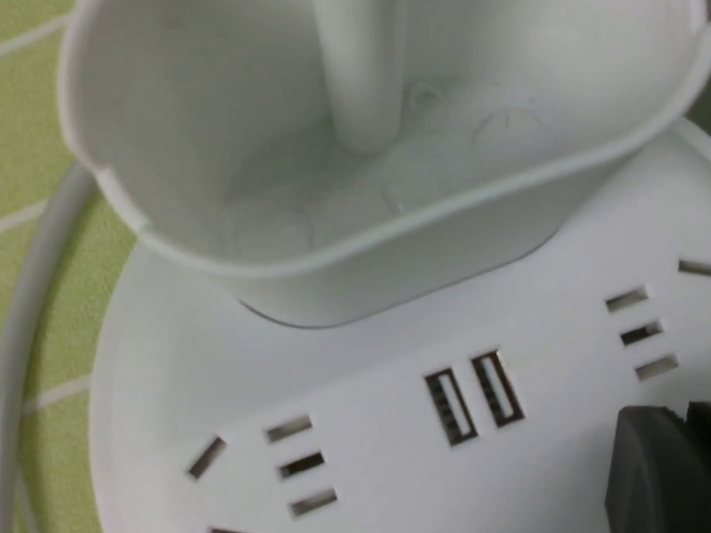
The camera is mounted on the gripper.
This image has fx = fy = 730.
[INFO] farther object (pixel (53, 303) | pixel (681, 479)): pixel (53, 303)
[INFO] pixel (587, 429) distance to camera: 12 cm
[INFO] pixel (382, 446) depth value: 12 cm
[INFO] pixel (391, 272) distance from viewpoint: 9 cm
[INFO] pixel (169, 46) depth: 9 cm
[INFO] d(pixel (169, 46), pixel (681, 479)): 8 cm
